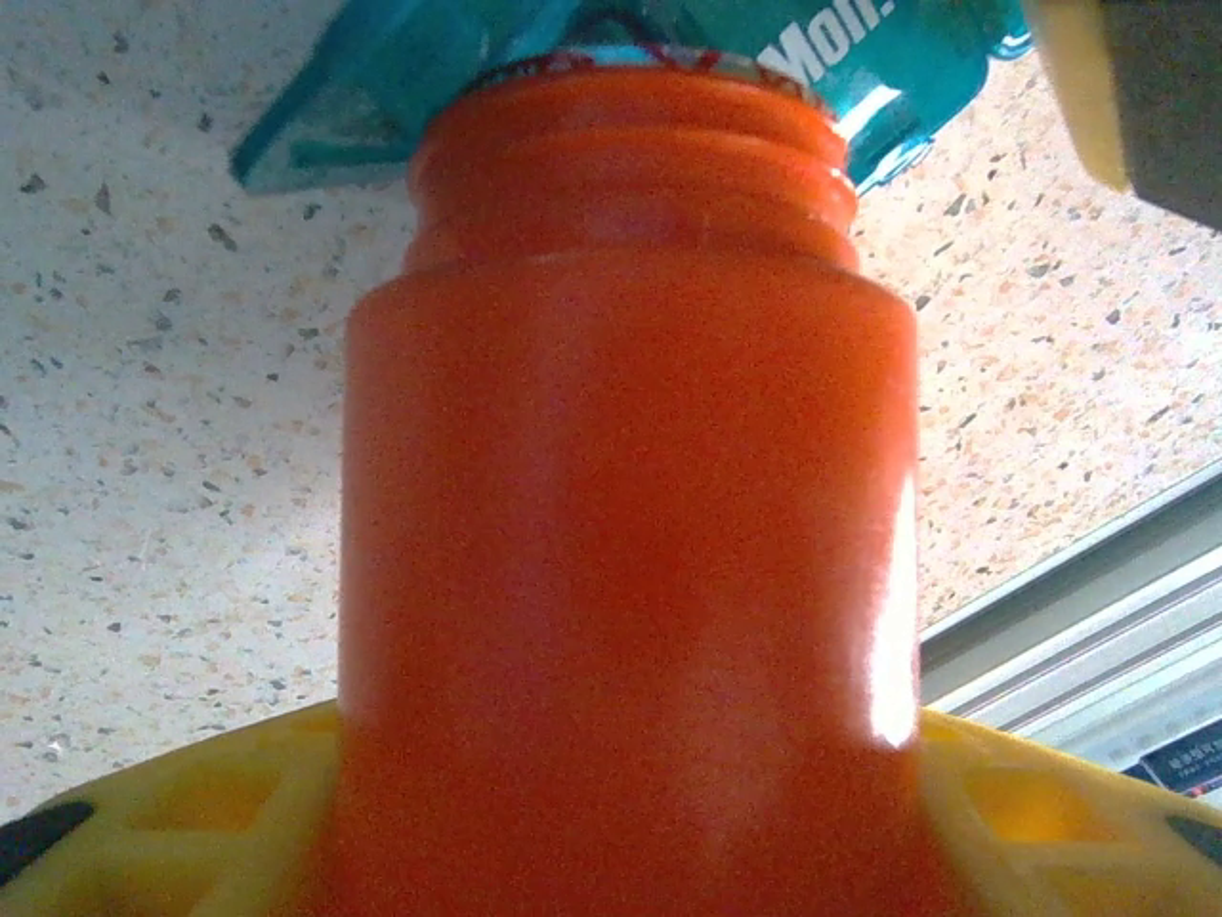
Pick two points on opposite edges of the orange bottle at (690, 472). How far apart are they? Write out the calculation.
True size ≈ 4.9 cm
Endpoints: (344, 472), (913, 472)
Size in pixels = 913 − 344 = 569 px
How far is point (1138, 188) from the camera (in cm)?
7.0
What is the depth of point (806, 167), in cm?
6.3
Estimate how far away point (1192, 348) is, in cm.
15.7
